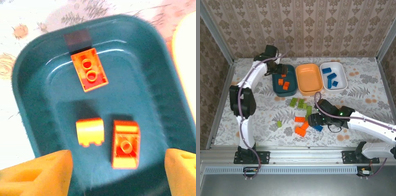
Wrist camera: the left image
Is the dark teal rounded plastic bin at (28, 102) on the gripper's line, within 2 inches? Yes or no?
No
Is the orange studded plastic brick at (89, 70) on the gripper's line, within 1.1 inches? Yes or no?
No
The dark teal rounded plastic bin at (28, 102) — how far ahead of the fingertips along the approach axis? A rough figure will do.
Estimated 0.07 metres.
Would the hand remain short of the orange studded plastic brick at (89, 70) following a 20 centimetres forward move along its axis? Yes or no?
No
